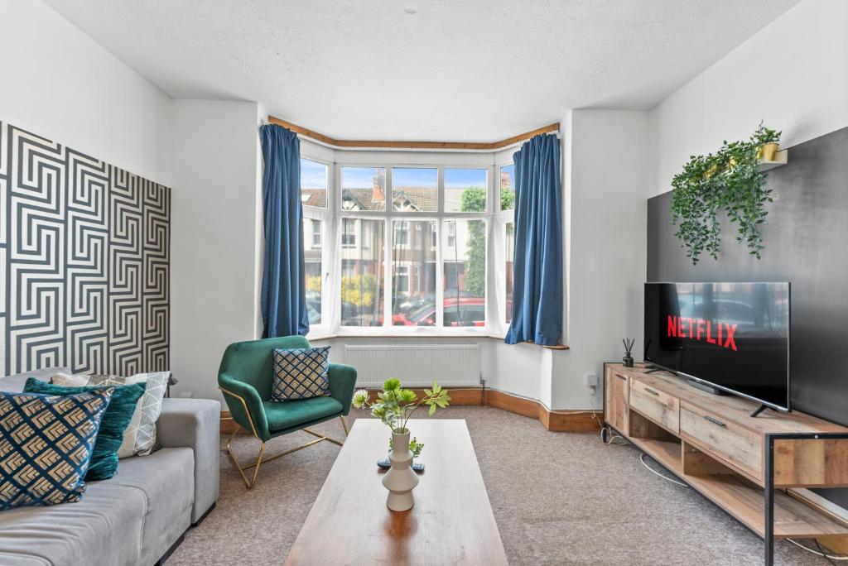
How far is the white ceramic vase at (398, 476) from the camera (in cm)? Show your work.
Endpoints: (392, 432), (406, 511)
Actual span ≈ 31.9 cm
Span in pixels = sqrt((406 - 392)^2 + (511 - 432)^2) = 80 px
Focal length ≈ 430 px
Depth = focal length * actual span / span in pixels = 430 * 31.9 / 80 = 171.5 cm
